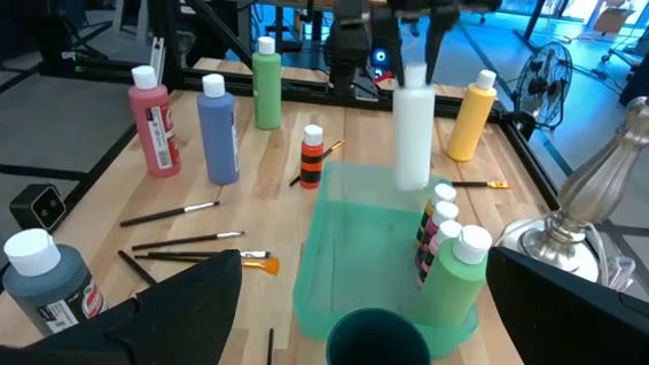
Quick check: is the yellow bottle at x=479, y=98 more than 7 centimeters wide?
no
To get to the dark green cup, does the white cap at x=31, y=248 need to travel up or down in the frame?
down
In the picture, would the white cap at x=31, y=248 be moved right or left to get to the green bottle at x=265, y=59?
right
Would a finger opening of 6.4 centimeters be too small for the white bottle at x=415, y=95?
no
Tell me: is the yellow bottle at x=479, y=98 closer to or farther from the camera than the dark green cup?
farther
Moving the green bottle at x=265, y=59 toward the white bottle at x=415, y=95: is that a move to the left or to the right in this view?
right
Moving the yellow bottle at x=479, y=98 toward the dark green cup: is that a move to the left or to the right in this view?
left
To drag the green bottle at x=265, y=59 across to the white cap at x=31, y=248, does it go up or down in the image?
down
